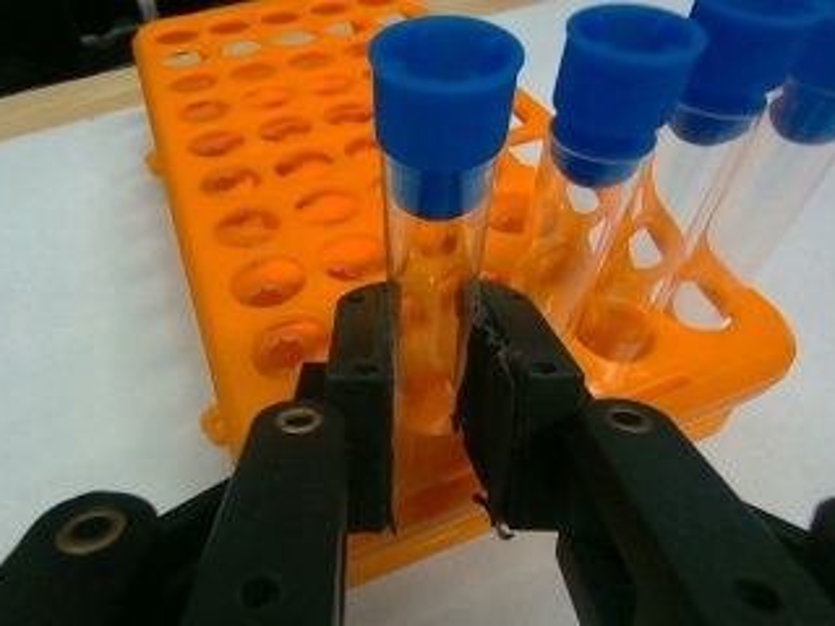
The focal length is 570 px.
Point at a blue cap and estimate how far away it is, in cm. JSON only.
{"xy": [635, 45], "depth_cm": 7.0}
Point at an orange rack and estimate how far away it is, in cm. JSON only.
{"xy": [254, 71], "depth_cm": 21.7}
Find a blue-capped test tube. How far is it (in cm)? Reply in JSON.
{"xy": [447, 58], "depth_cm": 5.8}
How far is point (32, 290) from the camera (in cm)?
20.8
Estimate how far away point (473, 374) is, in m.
0.087
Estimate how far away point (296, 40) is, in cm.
23.4
